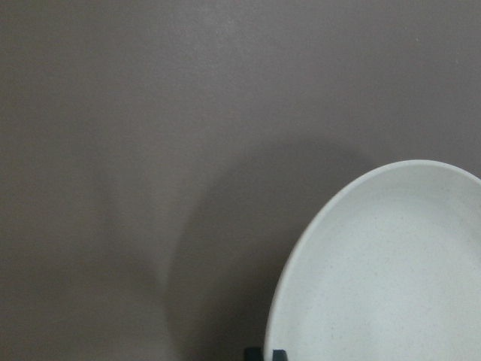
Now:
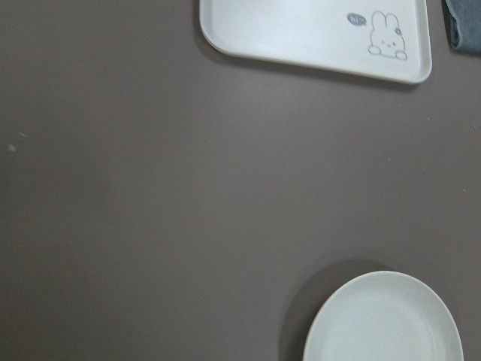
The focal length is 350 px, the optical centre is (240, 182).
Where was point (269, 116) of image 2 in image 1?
out of view
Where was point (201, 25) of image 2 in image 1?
out of view
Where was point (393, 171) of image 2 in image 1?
[423, 62]
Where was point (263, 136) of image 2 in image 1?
out of view
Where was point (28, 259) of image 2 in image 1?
out of view
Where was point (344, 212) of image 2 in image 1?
[366, 107]
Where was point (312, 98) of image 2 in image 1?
out of view
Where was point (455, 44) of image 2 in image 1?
out of view
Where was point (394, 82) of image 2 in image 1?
out of view
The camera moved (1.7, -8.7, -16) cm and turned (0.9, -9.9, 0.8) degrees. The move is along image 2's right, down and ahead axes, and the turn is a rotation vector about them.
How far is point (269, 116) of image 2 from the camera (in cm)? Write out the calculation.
Match in image 1: out of view, so can't triangulate
Estimated depth ≈ 39.2 cm
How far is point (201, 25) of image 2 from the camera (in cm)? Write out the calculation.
Match in image 1: out of view, so can't triangulate
Estimated depth ≈ 38.5 cm
